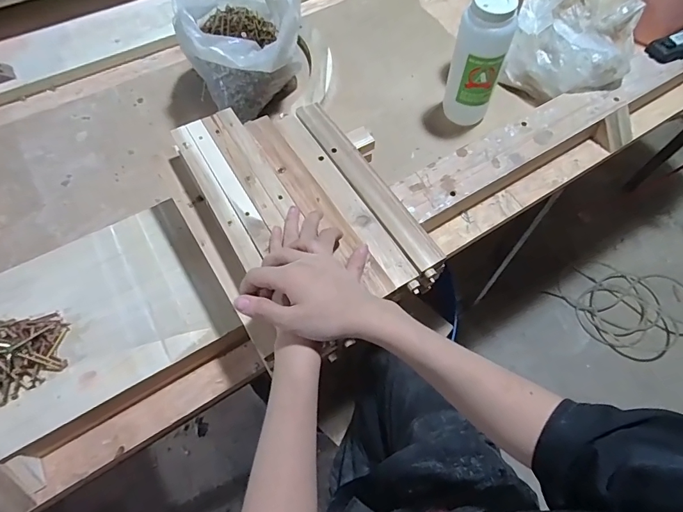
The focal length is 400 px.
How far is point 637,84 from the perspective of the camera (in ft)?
2.262

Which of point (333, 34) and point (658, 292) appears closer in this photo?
point (333, 34)

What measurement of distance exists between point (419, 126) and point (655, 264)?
1.343 meters

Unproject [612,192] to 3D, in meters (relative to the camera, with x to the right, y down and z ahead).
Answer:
(1.113, -0.262, 1.572)

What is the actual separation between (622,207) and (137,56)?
1.730 metres

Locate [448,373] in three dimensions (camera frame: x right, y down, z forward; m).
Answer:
(0.089, 0.097, 0.325)

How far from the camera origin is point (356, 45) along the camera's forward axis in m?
0.842

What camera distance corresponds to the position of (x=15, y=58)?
0.798 m

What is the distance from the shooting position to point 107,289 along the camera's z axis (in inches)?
22.17

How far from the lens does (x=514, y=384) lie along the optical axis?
32.9 cm

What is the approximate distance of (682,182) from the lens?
5.311ft

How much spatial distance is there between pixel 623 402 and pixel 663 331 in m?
0.304

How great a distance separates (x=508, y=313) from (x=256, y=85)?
3.669 feet

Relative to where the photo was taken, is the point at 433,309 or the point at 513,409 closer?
the point at 513,409

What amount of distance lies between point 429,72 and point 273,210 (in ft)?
1.727

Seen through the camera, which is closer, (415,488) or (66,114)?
(415,488)

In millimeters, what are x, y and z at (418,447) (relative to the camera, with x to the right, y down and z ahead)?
(110, 269, 558)

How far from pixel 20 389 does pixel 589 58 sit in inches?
38.14

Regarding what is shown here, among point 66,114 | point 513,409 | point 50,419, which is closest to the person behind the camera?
point 513,409

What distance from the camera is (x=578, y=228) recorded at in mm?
1525

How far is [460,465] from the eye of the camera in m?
0.516

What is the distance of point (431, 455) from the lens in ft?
1.777

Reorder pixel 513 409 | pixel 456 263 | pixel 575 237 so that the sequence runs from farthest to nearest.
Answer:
1. pixel 575 237
2. pixel 456 263
3. pixel 513 409
